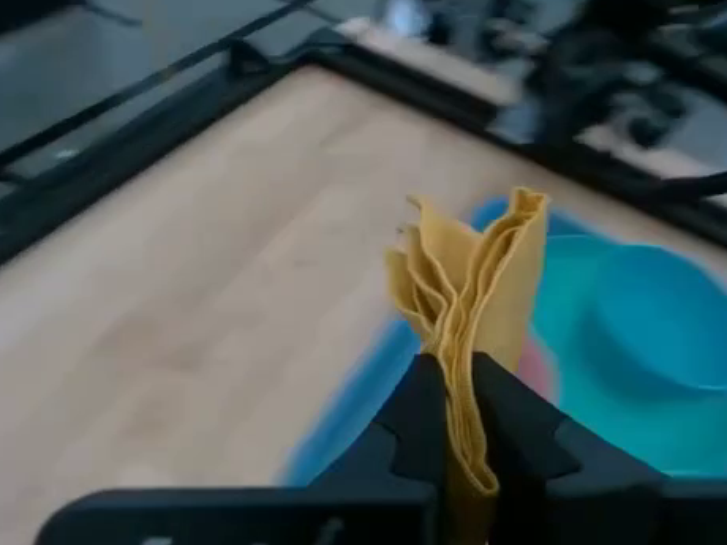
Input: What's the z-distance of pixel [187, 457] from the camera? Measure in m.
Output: 0.375
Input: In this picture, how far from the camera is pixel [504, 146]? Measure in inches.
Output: 27.2
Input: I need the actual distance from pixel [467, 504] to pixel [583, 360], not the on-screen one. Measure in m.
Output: 0.419
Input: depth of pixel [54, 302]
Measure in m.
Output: 0.441
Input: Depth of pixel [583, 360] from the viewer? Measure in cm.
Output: 45.2
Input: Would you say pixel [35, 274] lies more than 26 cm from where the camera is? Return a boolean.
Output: true
